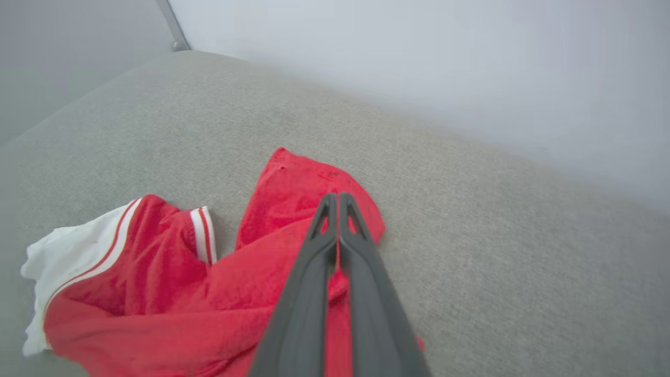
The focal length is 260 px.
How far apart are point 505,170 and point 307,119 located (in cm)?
26.4

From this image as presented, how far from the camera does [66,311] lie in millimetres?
180

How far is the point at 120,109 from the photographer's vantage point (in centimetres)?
40.4

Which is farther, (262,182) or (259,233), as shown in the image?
(262,182)

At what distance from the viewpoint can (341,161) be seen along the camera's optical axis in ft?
1.02

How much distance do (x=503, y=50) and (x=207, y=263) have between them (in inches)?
19.37

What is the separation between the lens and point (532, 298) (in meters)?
0.21

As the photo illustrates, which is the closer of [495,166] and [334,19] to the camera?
[495,166]

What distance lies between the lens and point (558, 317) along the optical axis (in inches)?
7.84

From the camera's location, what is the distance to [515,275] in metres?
0.22

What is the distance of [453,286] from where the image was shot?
216mm

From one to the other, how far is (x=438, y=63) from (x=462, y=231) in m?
0.34

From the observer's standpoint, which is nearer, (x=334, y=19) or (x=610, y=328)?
(x=610, y=328)

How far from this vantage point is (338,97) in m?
0.42

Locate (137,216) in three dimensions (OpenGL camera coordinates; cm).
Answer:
(-19.5, -3.2, -25.1)

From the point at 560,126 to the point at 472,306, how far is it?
0.38 metres

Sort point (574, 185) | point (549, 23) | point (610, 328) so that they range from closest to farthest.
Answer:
1. point (610, 328)
2. point (574, 185)
3. point (549, 23)

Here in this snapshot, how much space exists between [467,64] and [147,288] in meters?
0.53

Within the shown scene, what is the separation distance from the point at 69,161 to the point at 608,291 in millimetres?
628

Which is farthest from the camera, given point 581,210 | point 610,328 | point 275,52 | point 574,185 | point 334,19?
point 275,52

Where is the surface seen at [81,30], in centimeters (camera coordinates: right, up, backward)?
(-65.5, 40.2, -62.7)

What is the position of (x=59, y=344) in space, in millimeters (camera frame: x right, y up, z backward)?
(-193, -113, -166)

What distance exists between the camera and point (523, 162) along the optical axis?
31.9 centimetres
